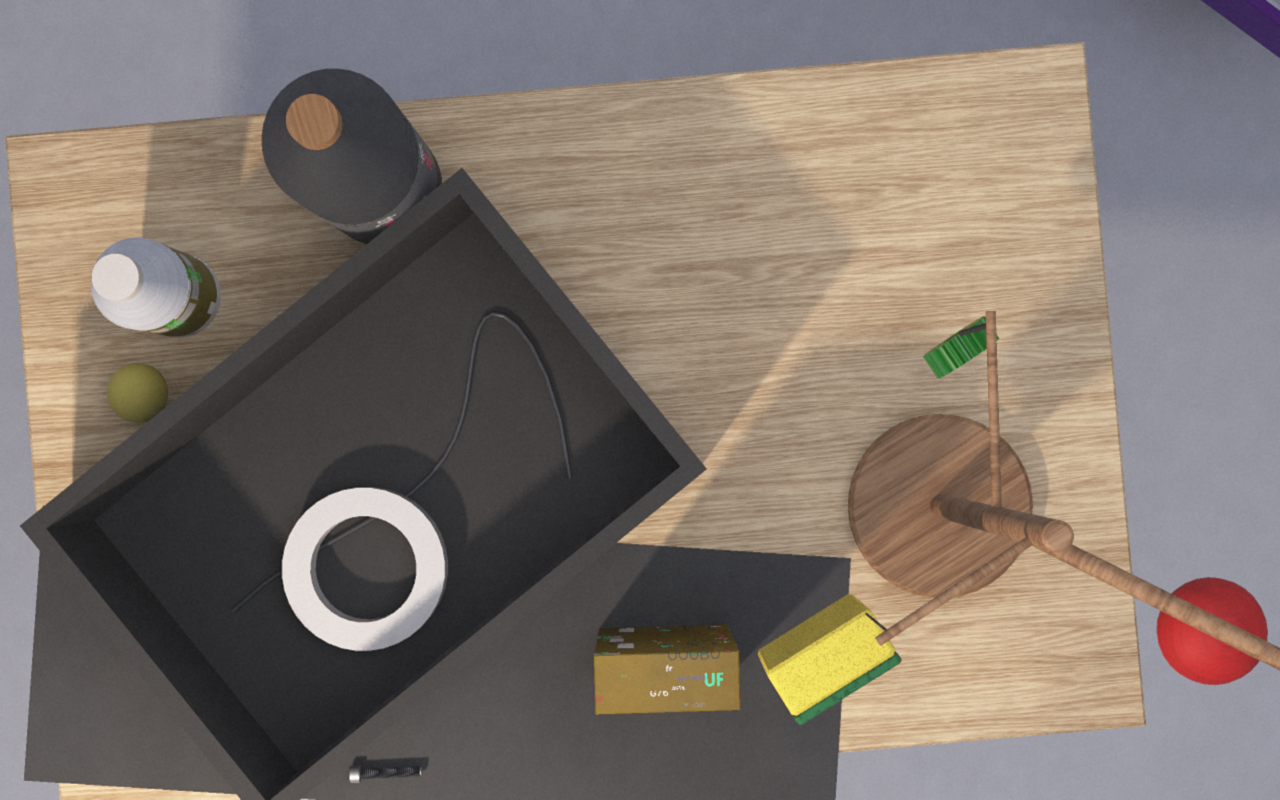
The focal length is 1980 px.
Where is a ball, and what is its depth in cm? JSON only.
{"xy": [137, 392], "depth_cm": 140.1}
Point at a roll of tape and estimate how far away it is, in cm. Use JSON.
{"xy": [310, 591], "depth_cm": 141.0}
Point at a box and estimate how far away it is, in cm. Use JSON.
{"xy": [666, 669], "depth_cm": 127.0}
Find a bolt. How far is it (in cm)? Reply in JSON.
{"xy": [382, 772], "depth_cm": 143.0}
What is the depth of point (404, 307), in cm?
144.1
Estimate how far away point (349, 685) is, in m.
1.438
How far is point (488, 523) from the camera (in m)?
1.439
